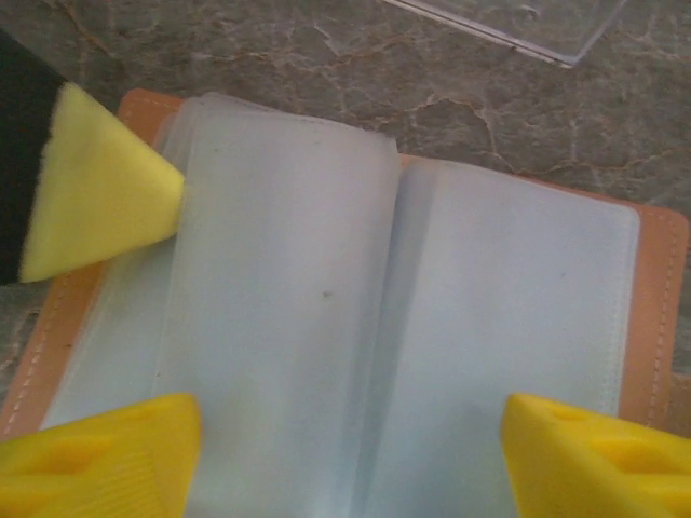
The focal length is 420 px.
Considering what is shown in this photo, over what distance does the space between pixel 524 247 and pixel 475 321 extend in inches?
0.90

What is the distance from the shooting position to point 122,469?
6.4 cm

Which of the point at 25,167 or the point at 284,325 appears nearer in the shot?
the point at 25,167

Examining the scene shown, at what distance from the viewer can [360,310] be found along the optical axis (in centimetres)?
10.2

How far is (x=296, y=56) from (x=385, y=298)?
0.077 metres

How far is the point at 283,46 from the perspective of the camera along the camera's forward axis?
126mm

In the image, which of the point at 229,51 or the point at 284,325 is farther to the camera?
the point at 229,51

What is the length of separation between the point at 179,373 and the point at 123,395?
0.022 meters

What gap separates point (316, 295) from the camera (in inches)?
3.93

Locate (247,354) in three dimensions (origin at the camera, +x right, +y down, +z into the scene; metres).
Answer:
(-0.024, 0.023, 0.098)

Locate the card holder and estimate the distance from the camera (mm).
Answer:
(655, 314), 113 mm

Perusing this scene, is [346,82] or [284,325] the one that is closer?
[284,325]

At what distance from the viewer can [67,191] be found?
0.073m

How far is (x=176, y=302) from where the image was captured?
0.101 metres

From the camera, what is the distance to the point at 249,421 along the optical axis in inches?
3.78

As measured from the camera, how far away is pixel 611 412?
0.105 meters

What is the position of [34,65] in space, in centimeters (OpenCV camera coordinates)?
(-5.0, -3.0, 6.6)
